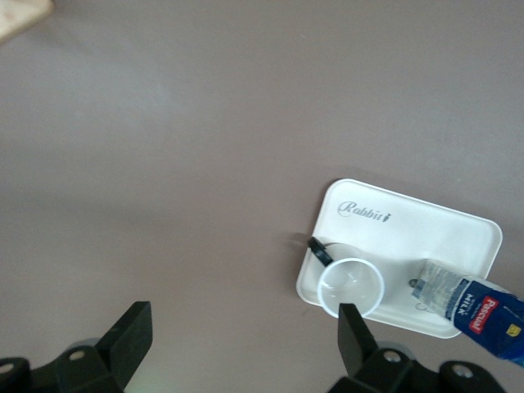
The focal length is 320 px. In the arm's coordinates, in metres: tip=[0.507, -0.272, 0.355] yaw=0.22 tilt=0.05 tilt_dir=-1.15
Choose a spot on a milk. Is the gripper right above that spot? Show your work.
Milk: pixel (483, 307)
Where the gripper would land: (256, 208)
Error right in the picture ≈ 0.283 m
Error up in the picture ≈ -0.108 m
Picture right, in the arm's axes = (cos(yaw), sin(yaw)) = (cos(0.22), sin(0.22)) = (0.976, 0.218)
Picture up, in the arm's axes = (-sin(yaw), cos(yaw)) = (-0.218, 0.976)
Move = error right * picture right + error up * picture up = 0.283 * (0.976, 0.218) + (-0.108) * (-0.218, 0.976) = (0.300, -0.044) m
Target = tip + move = (0.507, -0.272) + (0.300, -0.044) = (0.807, -0.316) m
Distance to move = sqrt(0.300^2 + (-0.044)^2) = 0.303 m
Lined up (within 0.02 m)? 0.303 >= 0.02, so no
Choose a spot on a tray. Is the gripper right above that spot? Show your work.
Tray: pixel (409, 233)
Where the gripper would land: (256, 208)
Error right in the picture ≈ 0.256 m
Error up in the picture ≈ -0.050 m
Picture right, in the arm's axes = (cos(yaw), sin(yaw)) = (cos(0.22), sin(0.22)) = (0.976, 0.218)
Picture up, in the arm's axes = (-sin(yaw), cos(yaw)) = (-0.218, 0.976)
Move = error right * picture right + error up * picture up = 0.256 * (0.976, 0.218) + (-0.050) * (-0.218, 0.976) = (0.261, 0.007) m
Target = tip + move = (0.507, -0.272) + (0.261, 0.007) = (0.768, -0.265) m
Distance to move = sqrt(0.261^2 + 0.007^2) = 0.261 m
Lined up (within 0.02 m)? 0.261 >= 0.02, so no
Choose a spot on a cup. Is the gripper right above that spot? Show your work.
Cup: pixel (351, 285)
Where the gripper would land: (256, 208)
Error right in the picture ≈ 0.160 m
Error up in the picture ≈ -0.138 m
Picture right, in the arm's axes = (cos(yaw), sin(yaw)) = (cos(0.22), sin(0.22)) = (0.976, 0.218)
Picture up, in the arm's axes = (-sin(yaw), cos(yaw)) = (-0.218, 0.976)
Move = error right * picture right + error up * picture up = 0.160 * (0.976, 0.218) + (-0.138) * (-0.218, 0.976) = (0.186, -0.100) m
Target = tip + move = (0.507, -0.272) + (0.186, -0.100) = (0.693, -0.372) m
Distance to move = sqrt(0.186^2 + (-0.100)^2) = 0.211 m
Lined up (within 0.02 m)? 0.211 >= 0.02, so no
